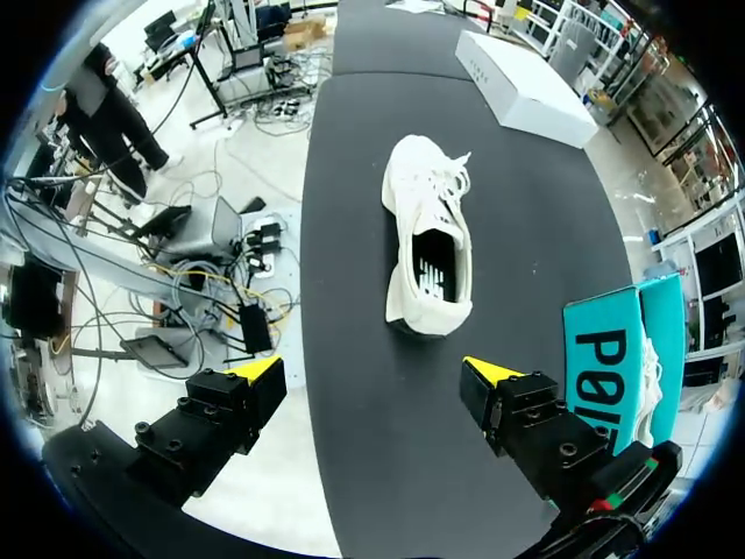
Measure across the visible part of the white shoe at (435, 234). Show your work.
Physical size ≈ 7.4 cm
Opposite edges: (398, 235), (469, 234)
Size in the image = √((469 - 398)² + (235 - 234)²) = 71 px
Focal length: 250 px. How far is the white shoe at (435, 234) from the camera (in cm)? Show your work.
Depth = focal length × physical size / size in the image = 250 × 7.4 / 71 = 26.1 cm
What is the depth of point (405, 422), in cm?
27.9
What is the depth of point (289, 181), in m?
1.22
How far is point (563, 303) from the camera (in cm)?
32.2
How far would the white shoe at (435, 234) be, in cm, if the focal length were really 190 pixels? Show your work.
Depth = focal length × physical size / size in the image = 190 × 7.4 / 71 = 19.8 cm
